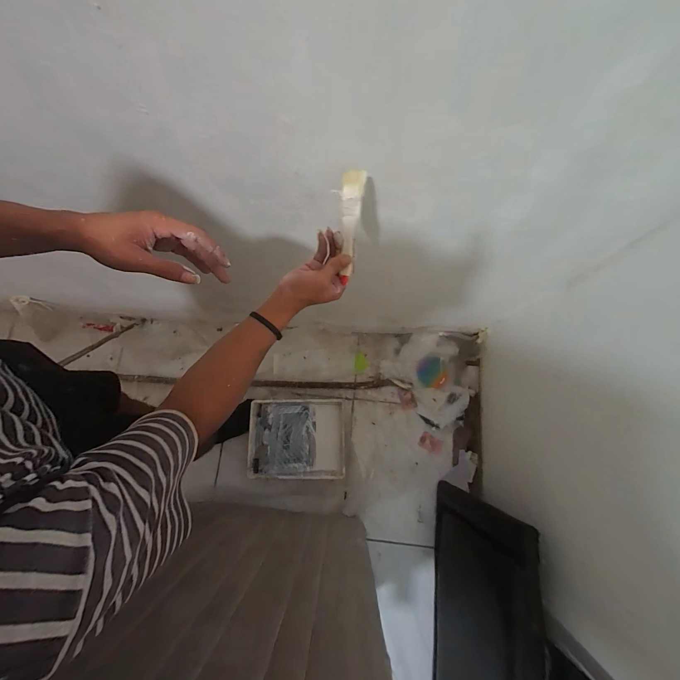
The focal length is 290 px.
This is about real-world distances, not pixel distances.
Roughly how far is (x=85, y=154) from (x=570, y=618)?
49.39 inches

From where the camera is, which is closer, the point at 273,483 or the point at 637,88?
the point at 637,88

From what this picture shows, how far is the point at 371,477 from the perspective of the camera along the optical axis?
1054 millimetres

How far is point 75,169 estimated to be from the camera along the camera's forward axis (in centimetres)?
44.6

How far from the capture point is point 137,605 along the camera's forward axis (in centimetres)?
44.9

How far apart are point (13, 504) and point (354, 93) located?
473 millimetres

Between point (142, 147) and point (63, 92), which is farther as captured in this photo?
point (142, 147)

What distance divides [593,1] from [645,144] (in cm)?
20.5

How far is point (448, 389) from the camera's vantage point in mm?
1124

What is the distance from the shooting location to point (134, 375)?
1.137m

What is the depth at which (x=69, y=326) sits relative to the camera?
3.774 feet

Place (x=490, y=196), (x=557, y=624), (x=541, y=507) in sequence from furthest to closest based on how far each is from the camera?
(x=541, y=507)
(x=557, y=624)
(x=490, y=196)

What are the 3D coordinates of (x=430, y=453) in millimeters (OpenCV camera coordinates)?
(343, 429, 1104)

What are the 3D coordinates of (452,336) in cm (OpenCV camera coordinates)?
(43.8, -1.4, 113.7)

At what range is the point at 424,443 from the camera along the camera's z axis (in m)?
1.118

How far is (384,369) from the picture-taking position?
46.25 inches

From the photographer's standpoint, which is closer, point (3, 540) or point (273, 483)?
point (3, 540)

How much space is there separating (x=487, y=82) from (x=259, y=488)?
1149 millimetres

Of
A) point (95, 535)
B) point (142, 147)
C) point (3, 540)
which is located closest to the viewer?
point (3, 540)

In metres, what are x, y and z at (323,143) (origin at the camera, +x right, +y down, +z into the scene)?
(-0.023, -0.272, 0.405)

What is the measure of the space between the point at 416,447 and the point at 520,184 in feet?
3.035

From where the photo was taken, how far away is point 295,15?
0.277 m

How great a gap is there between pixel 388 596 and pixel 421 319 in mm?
977
